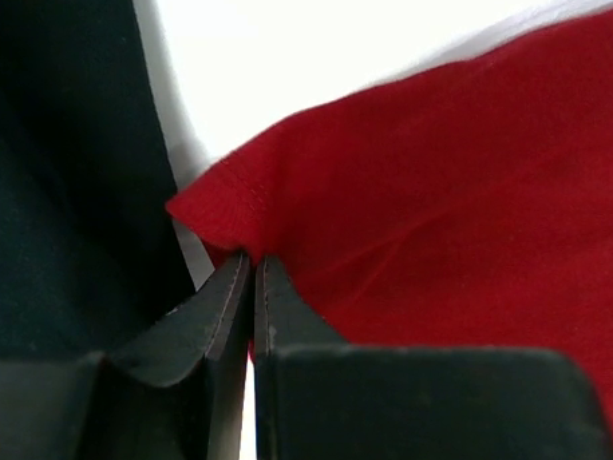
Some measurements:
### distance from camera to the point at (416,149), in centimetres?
13.9 centimetres

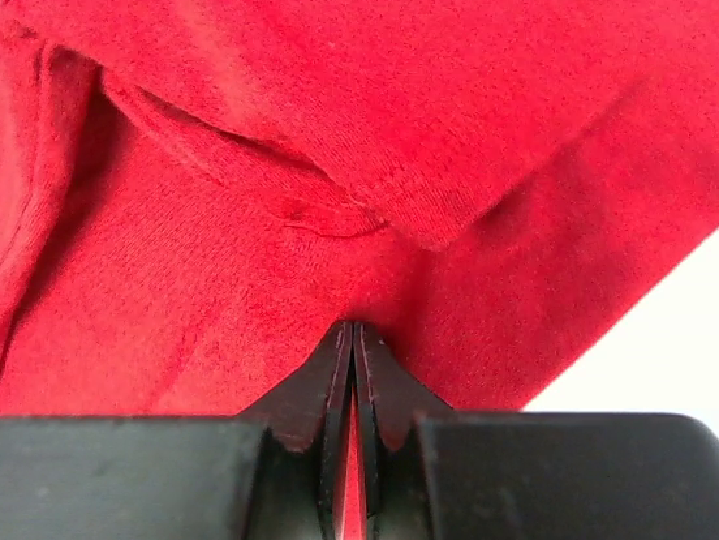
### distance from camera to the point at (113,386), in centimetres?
14.9 centimetres

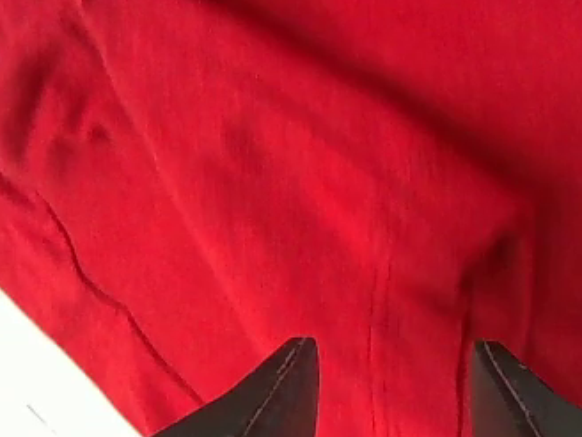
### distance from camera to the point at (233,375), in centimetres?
24.4 centimetres

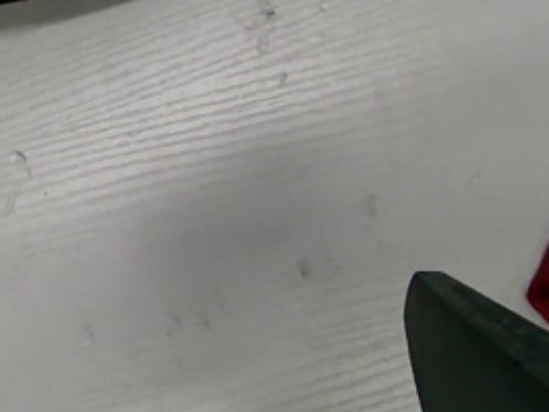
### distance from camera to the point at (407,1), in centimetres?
26.5 centimetres

